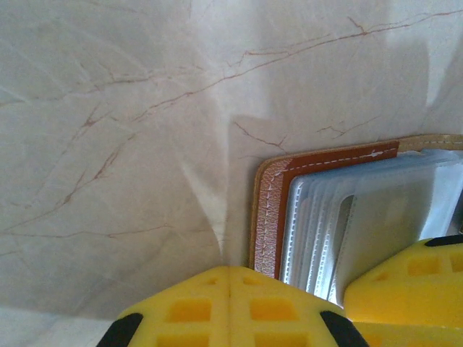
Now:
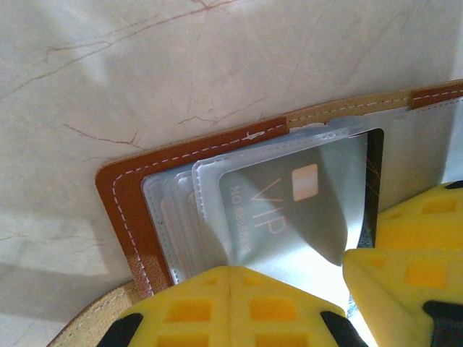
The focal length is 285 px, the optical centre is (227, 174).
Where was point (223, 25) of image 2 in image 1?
[370, 49]
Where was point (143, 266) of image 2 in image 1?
[263, 261]
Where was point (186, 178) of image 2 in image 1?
[326, 182]
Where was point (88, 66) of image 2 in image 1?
[268, 72]
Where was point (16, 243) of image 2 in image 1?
[162, 233]
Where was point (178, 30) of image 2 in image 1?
[339, 49]
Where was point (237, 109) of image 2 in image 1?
[360, 123]
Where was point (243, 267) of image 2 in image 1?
moved
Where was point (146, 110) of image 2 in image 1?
[298, 116]
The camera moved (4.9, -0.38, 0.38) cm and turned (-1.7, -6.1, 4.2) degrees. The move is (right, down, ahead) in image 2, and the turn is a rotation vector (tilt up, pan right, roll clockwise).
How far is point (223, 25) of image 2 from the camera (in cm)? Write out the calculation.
In image 1: (370, 49)
Lens distortion: small
Corrected for the turn = (370, 49) rotated by (1.7, 6.1, -4.2) degrees = (402, 19)
Disparity in x = 402 − 223 = 179 px
Pixels from centre = 402 − 227 = 175 px
Depth = (focal length × move right − pixels from centre × move ahead) / disparity = (285 × 4.9 − 175 × 0.38) / 179 = (1396.5 − 66.5) / 179 = 1330 / 179 = 7.4 cm
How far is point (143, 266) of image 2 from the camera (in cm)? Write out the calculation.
In image 1: (263, 261)
Lens distortion: small
Corrected for the turn = (263, 261) rotated by (1.7, 6.1, -4.2) degrees = (300, 250)
Disparity in x = 300 − 143 = 157 px
Pixels from centre = 300 − 227 = 73 px
Depth = (focal length × move right − pixels from centre × move ahead) / disparity = (285 × 4.9 − 73 × 0.38) / 157 = (1396.5 − 27.74) / 157 = 1368.76 / 157 = 8.7 cm
